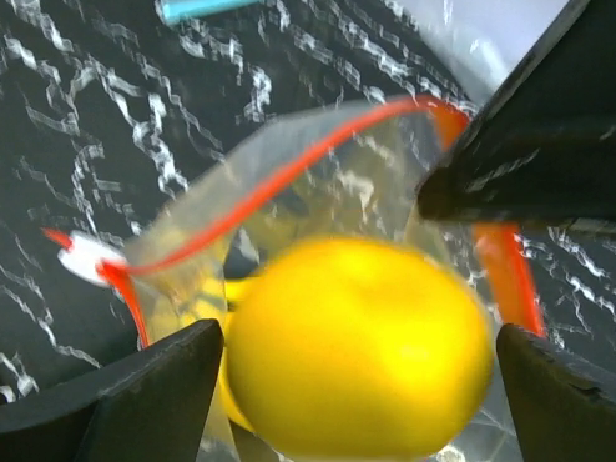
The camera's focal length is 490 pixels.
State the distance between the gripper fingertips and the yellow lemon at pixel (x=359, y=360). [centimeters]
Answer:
3.0 cm.
